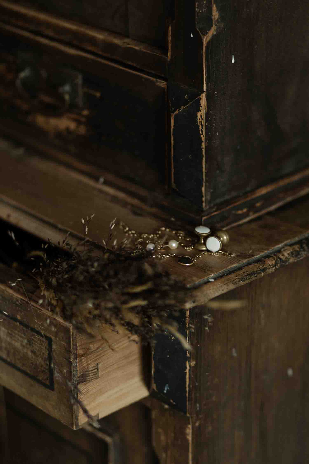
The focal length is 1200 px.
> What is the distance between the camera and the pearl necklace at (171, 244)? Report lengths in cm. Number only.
153
